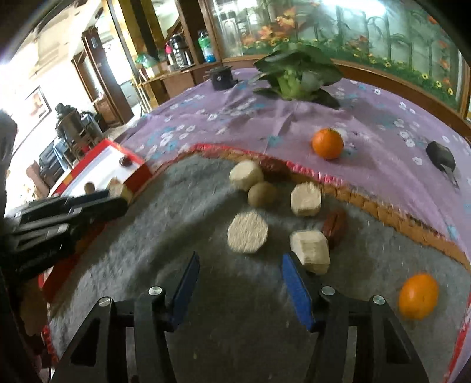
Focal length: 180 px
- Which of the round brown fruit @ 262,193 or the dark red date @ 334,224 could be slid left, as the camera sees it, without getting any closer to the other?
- The round brown fruit.
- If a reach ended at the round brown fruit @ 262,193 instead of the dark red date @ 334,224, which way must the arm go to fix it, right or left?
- Right.
